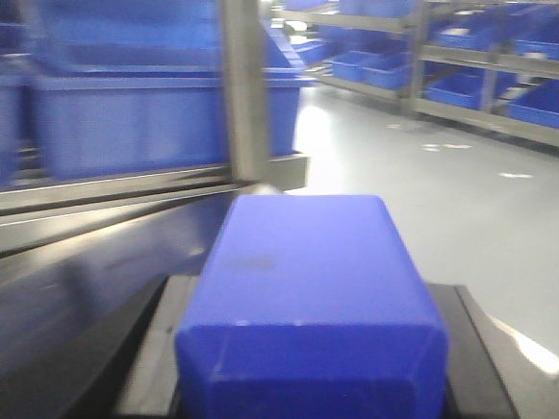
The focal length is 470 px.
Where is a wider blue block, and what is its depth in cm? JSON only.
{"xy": [308, 289], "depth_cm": 8.3}
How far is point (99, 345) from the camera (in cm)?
8.2
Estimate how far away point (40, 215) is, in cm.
66.6
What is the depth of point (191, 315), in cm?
7.6
